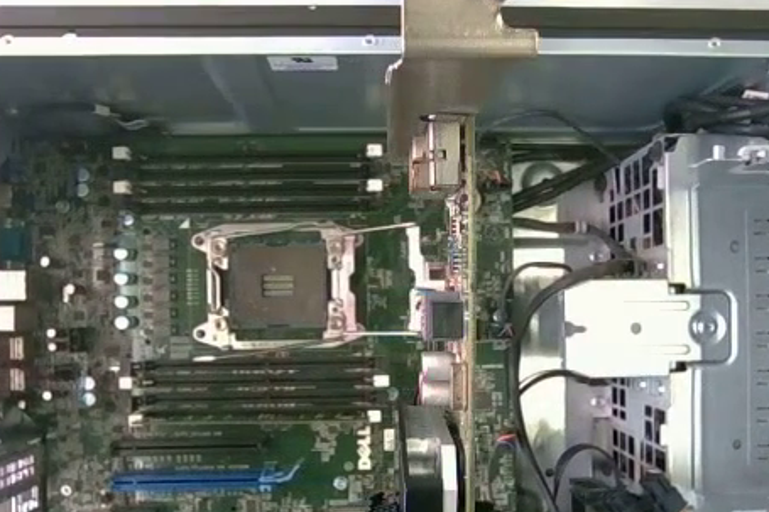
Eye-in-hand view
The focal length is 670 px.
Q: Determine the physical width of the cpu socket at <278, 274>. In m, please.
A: 0.086m
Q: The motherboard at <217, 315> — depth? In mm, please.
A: 400mm
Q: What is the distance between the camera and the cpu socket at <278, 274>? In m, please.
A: 0.402m
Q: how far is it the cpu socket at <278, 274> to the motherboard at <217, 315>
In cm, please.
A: 4.4cm
